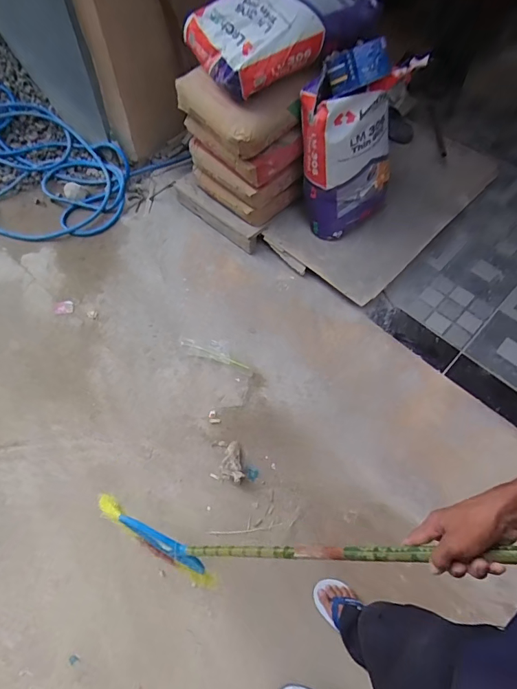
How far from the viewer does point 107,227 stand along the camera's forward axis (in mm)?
1850

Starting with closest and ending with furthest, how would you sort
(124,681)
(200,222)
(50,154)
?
(124,681), (200,222), (50,154)

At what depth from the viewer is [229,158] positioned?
1454mm

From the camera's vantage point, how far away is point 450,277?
1.570 m

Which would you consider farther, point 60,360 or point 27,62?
point 27,62

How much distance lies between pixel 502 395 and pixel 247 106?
1236 millimetres

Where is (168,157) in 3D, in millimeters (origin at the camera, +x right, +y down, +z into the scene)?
(-412, -857, 1922)

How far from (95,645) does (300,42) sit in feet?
5.901

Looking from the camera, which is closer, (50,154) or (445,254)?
(445,254)

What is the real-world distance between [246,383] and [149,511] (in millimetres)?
507

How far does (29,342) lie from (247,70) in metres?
1.214

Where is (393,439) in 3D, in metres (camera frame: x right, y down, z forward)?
(0.436, 0.307, 1.349)

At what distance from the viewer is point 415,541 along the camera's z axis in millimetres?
543

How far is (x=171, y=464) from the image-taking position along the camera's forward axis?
134.0cm

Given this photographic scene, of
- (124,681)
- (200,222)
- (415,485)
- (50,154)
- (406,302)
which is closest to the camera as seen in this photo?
(124,681)

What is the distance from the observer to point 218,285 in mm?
1642

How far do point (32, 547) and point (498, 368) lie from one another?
1.565 metres

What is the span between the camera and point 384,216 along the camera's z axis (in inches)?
60.98

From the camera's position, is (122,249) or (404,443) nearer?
(404,443)

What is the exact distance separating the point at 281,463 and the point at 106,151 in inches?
65.44

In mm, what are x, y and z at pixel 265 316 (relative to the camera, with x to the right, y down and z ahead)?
(27, -103, 1555)

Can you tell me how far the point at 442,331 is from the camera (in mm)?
1466

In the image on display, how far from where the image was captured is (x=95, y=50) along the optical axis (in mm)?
1625
